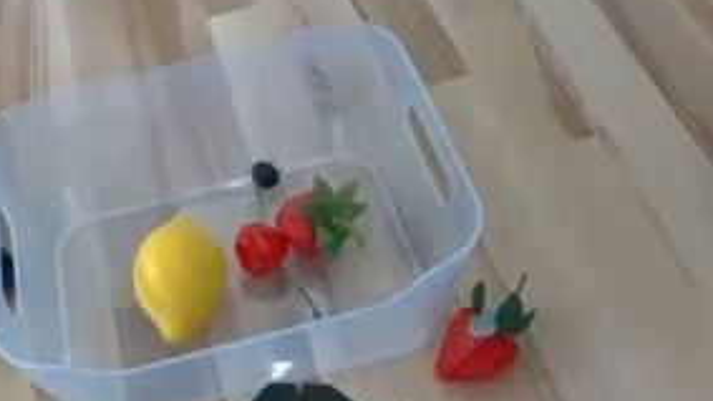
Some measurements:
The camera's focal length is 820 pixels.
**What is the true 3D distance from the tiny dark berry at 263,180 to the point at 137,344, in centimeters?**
10.6

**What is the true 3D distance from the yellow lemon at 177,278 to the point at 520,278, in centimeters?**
15.6

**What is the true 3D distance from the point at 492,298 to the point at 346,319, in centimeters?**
8.5

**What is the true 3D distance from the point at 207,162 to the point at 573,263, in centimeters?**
18.8

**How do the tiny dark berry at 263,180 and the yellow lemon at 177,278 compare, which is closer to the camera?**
yellow lemon

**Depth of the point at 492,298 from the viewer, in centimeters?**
38.1

